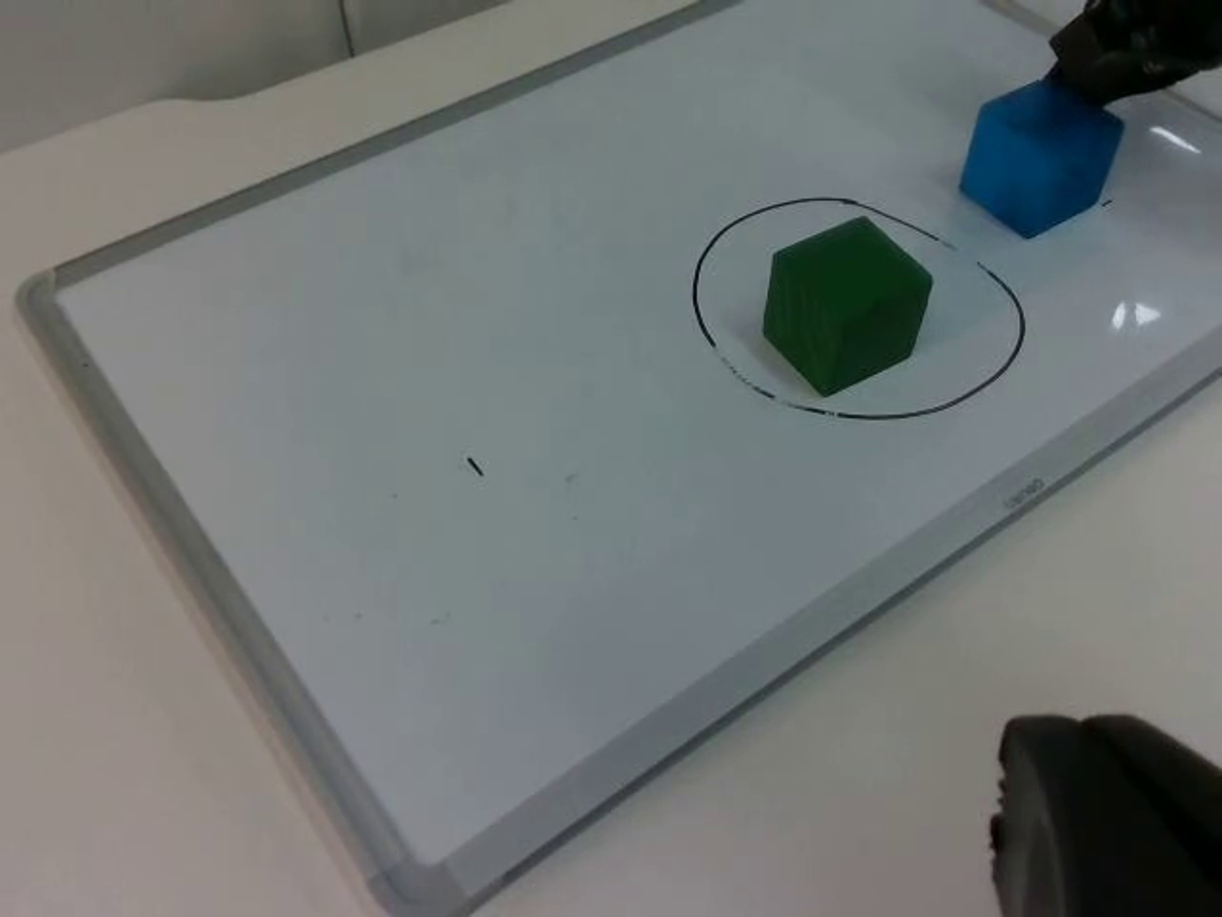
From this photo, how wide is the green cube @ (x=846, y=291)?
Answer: 2.6 inches
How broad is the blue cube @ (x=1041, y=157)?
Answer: 2.8 inches
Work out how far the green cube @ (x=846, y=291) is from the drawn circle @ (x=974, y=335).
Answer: 3.5 inches
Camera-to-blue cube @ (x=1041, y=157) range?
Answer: 22.0 inches
